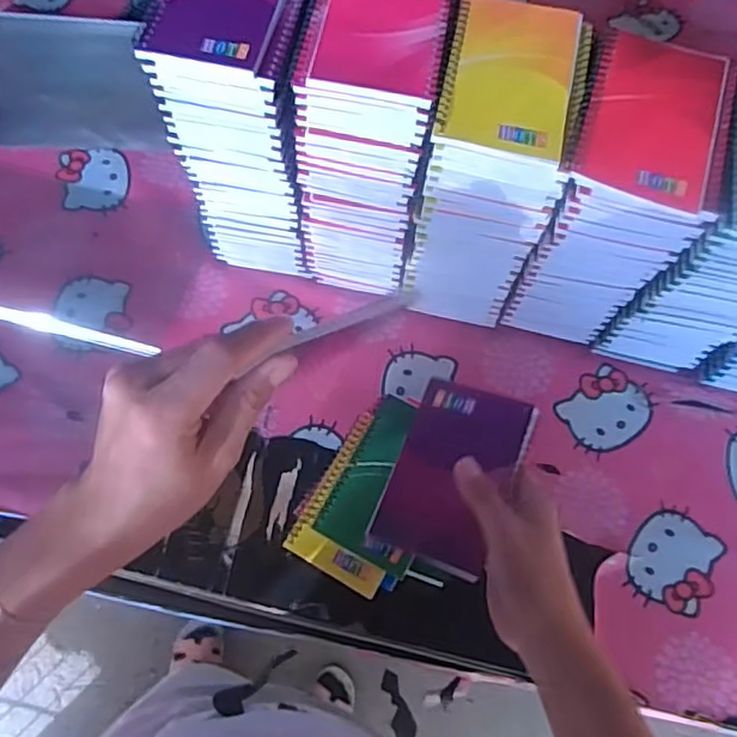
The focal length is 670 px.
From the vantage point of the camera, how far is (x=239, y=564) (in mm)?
558

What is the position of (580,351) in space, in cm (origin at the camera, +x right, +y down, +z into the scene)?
(20.3, -1.6, 65.4)

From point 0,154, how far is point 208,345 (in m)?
0.553

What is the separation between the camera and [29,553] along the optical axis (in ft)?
1.101

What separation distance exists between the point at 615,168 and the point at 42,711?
1.390m

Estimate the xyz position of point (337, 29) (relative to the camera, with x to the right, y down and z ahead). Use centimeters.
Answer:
(-2.1, -22.3, 44.5)

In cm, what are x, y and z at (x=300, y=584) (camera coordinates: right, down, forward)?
(-5.6, 17.8, 55.2)

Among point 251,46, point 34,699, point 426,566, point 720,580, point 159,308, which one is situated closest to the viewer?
point 251,46

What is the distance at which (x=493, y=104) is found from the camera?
0.430 m

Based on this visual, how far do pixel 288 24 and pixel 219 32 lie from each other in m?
0.049

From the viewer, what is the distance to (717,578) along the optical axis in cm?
58.3

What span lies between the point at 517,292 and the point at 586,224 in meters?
0.128

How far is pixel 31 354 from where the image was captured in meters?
0.618

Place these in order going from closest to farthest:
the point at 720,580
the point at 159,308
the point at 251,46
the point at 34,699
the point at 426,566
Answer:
1. the point at 251,46
2. the point at 426,566
3. the point at 720,580
4. the point at 159,308
5. the point at 34,699

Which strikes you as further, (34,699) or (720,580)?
(34,699)

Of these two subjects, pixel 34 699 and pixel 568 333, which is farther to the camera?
pixel 34 699

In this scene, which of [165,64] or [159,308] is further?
[159,308]

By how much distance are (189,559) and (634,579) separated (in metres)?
0.372

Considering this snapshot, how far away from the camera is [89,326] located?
2.076ft

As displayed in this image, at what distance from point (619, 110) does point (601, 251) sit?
0.106 m

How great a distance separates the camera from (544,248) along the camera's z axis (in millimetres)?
513

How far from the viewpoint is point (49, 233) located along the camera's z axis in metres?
0.678

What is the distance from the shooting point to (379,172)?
49.7 centimetres
